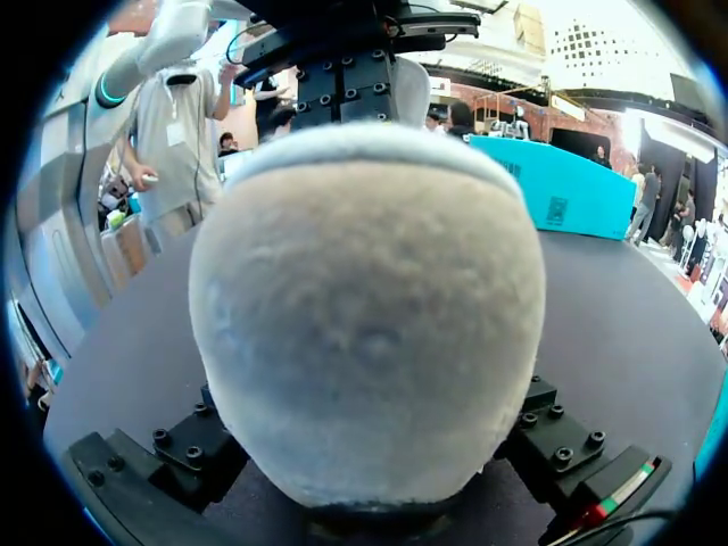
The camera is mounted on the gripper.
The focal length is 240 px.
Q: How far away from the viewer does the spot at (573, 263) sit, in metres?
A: around 0.237 metres
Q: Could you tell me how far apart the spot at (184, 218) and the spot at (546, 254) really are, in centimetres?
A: around 111.3 centimetres
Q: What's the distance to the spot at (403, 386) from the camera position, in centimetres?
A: around 3.9 centimetres
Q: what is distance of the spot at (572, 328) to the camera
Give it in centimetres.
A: around 15.0 centimetres
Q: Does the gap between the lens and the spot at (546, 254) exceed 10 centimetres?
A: yes
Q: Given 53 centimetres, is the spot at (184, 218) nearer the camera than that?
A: no
